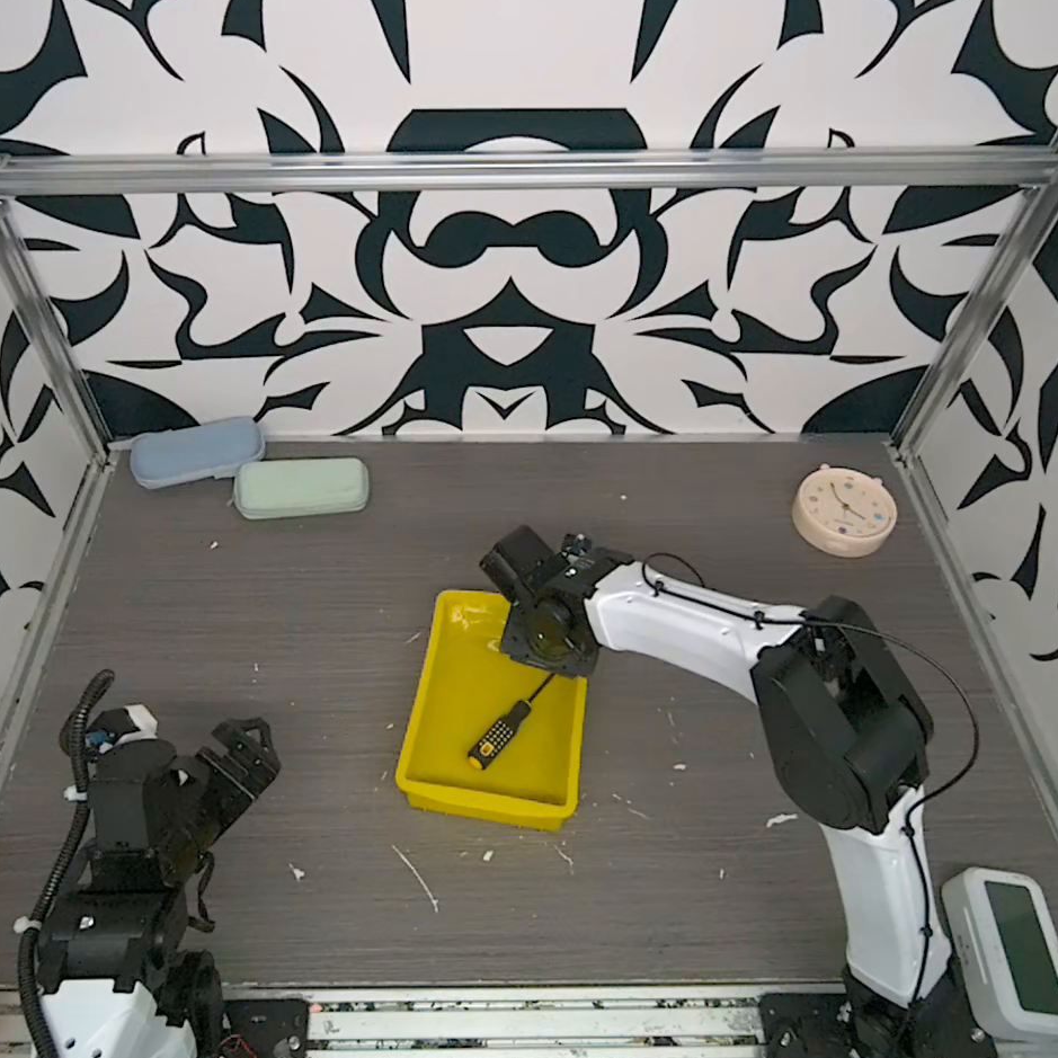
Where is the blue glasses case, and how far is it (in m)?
(178, 454), 1.190 m
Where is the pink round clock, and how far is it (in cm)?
(839, 512), 112.1 cm
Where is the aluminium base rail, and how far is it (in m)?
(364, 1043), 0.765 m
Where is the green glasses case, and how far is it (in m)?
(278, 487), 1.143 m
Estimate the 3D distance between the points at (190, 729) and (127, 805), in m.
0.16
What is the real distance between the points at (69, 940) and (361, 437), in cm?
82.3
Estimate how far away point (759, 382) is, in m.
1.21
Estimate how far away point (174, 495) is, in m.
1.19
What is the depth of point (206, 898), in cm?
71.1
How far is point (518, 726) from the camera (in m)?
0.94
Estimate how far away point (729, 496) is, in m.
1.18
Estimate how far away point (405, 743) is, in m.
0.86
